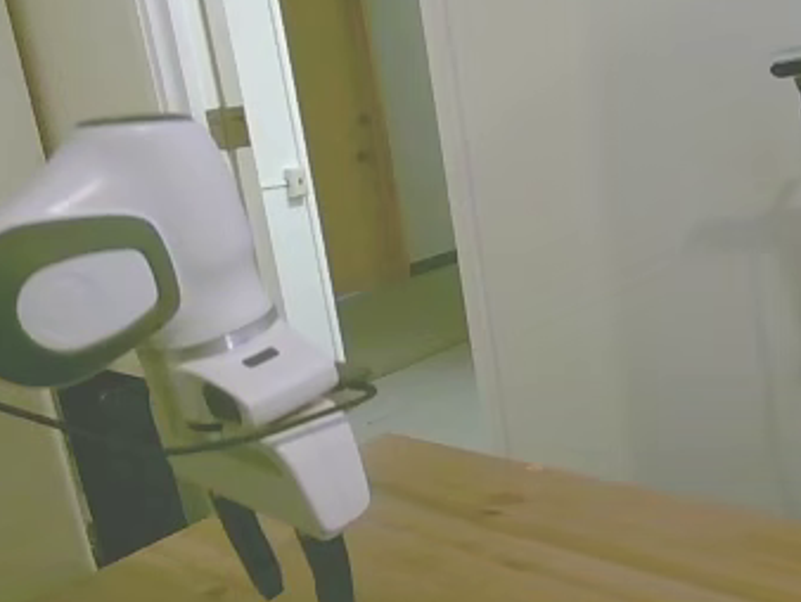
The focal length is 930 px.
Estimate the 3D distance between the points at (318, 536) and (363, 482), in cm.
5.7
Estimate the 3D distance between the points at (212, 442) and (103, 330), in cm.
15.7
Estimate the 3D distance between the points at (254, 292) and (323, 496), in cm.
13.3
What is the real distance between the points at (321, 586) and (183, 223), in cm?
25.1
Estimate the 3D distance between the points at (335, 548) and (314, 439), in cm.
10.1
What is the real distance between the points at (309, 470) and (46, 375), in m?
0.149
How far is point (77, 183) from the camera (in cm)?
50.4
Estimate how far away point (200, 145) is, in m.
0.542
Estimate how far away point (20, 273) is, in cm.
46.4
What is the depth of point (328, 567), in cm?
61.2
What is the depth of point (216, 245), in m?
0.545
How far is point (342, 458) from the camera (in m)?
0.561
